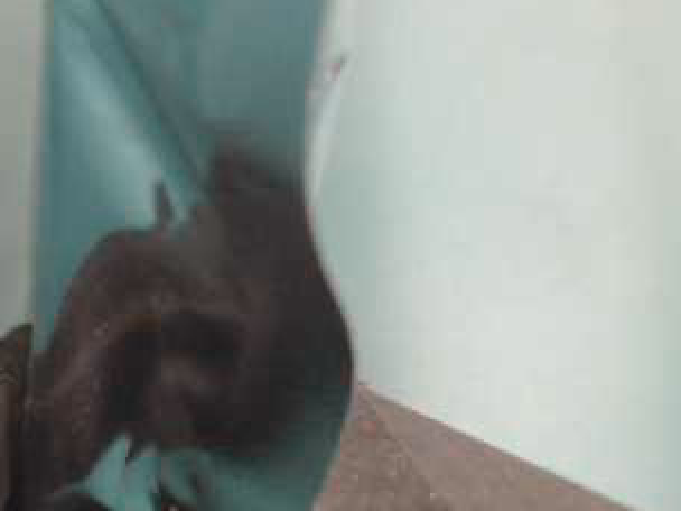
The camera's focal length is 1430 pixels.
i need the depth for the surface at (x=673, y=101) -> 8 inches from the camera.
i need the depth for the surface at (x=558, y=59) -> 8 inches from the camera.
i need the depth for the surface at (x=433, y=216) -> 8 inches from the camera.
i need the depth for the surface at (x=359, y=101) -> 8 inches from the camera.
